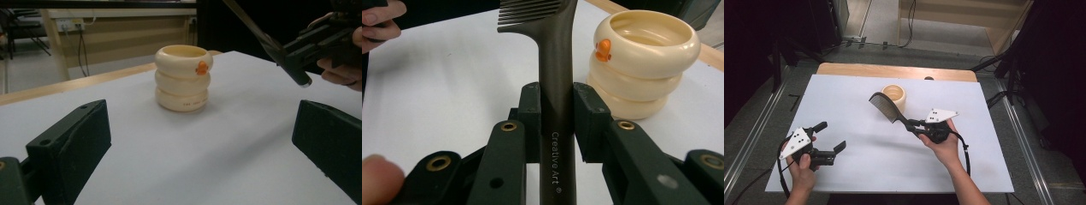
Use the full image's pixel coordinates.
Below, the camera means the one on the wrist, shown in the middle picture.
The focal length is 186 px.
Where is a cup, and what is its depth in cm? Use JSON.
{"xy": [641, 60], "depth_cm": 16.7}
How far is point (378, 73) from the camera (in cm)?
30.9
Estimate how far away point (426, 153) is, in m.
0.208
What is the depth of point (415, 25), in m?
0.440
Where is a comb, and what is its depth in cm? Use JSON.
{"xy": [556, 77], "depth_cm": 9.3}
